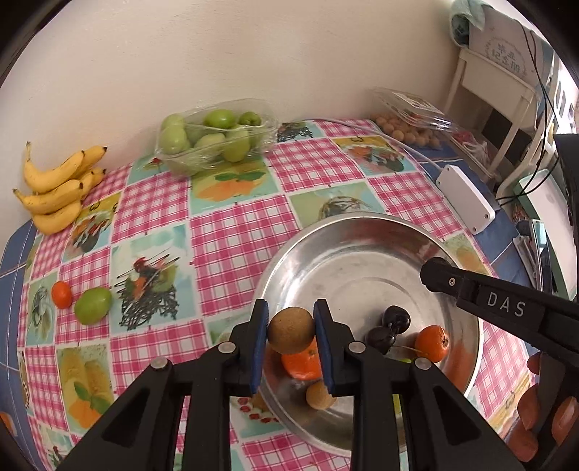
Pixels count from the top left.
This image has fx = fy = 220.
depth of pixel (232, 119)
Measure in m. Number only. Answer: 0.296
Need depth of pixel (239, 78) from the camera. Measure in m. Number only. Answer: 0.298
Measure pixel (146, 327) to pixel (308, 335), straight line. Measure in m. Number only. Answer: 0.182
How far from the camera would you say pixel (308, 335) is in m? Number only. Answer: 0.103
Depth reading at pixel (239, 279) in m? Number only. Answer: 0.219
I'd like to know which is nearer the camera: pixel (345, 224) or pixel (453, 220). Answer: pixel (345, 224)
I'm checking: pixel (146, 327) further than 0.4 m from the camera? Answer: Nope.
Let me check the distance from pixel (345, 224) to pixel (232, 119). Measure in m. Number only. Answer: 0.240
